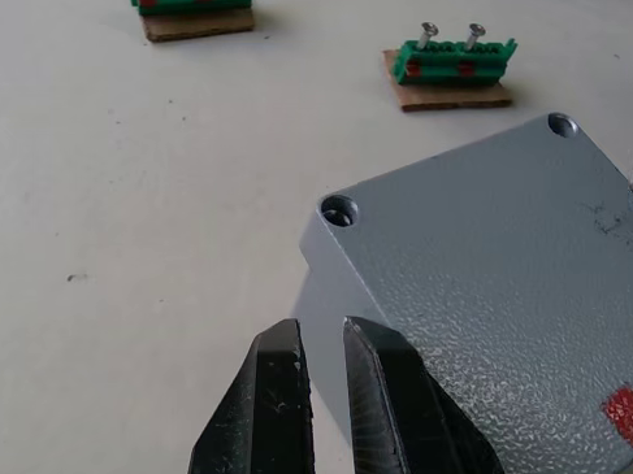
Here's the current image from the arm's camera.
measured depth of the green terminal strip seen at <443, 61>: 19.9 centimetres
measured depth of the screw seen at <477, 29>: 19.4 centimetres
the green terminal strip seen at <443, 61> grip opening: 1.5 centimetres
